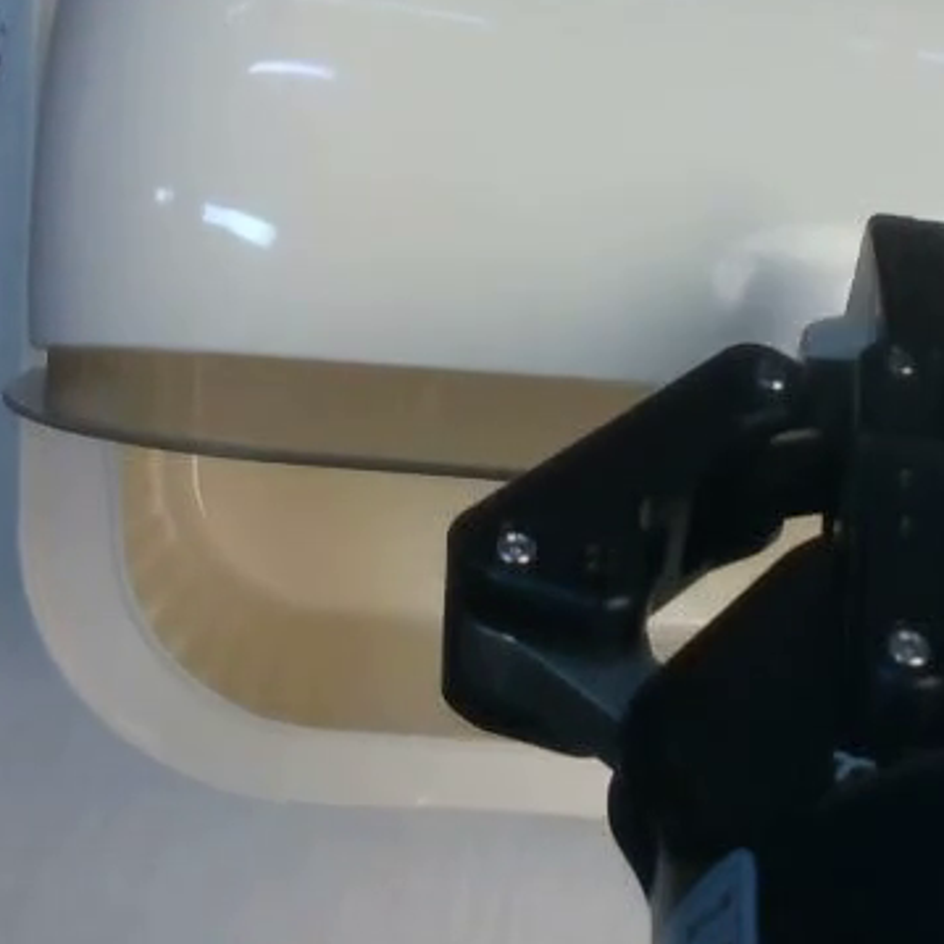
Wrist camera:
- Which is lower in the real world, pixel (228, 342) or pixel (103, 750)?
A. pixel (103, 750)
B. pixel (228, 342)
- A. pixel (103, 750)
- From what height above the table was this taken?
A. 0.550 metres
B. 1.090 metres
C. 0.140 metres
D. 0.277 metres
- A. 0.550 metres
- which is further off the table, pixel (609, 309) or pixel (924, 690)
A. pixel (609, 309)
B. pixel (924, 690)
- B. pixel (924, 690)
